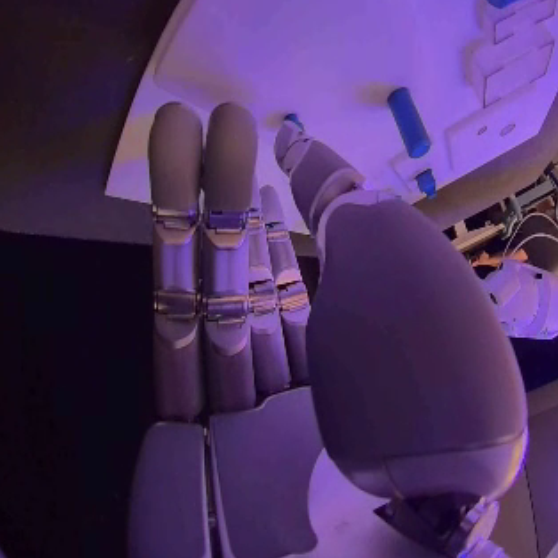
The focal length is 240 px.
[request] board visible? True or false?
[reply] True.
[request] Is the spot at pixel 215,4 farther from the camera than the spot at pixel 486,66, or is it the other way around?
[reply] The spot at pixel 486,66.
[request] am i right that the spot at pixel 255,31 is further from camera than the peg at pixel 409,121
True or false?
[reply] False.
